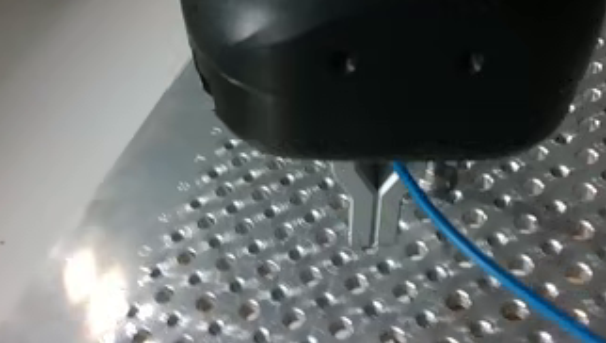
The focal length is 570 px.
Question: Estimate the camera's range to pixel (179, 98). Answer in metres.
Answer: 0.341 metres

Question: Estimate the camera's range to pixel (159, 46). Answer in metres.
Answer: 1.739 metres

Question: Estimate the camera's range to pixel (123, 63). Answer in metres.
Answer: 1.727 metres

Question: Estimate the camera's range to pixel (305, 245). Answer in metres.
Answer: 0.245 metres

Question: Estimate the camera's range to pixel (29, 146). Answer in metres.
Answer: 1.556 metres

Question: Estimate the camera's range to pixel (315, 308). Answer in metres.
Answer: 0.223 metres

